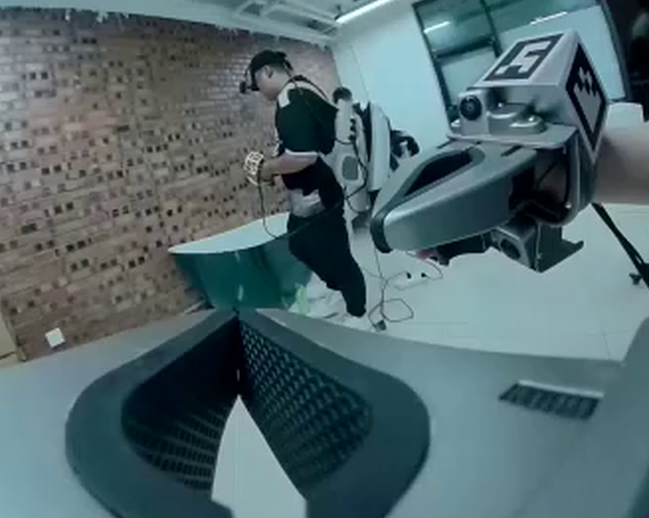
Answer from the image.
(1) What is the distance between the camera and the brick wall at pixel <8, 151>?
Solution: 0.93 metres from the camera.
(2) Compute the norm of the vector from the brick wall at pixel <8, 151> to the point at <129, 54>.
Solution: approx 1.06 metres
(3) How do the point at <196, 234> and the point at <90, 58> compare, which is closer to the camera?
Solution: The point at <90, 58>, it seems.
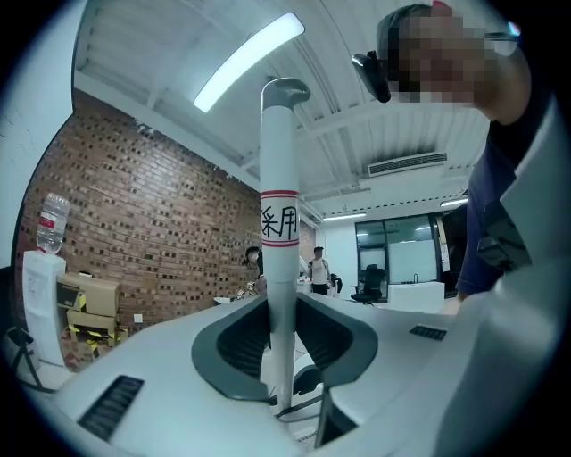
(4) What is the distance between the camera and the point at <353, 208>?
Solution: 3.48 metres from the camera.
(5) Compute the norm of the vector from the point at <356, 280> to the point at <175, 126>.
Solution: approx 4.99 metres
(6) How do the point at <356, 280> and the point at <211, 141> compare, which is closer to the camera?
Solution: The point at <211, 141>, it seems.
